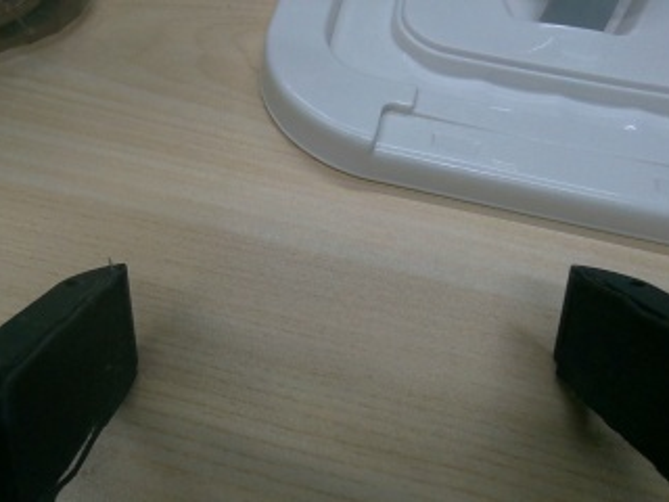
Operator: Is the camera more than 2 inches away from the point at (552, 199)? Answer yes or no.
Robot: yes
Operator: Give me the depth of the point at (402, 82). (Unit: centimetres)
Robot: 12.2 centimetres
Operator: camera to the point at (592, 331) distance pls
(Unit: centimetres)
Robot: 7.9 centimetres
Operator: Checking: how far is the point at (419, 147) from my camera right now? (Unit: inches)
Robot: 4.5 inches
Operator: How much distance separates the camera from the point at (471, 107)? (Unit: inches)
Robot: 4.8 inches
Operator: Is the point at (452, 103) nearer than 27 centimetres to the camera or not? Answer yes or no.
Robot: yes
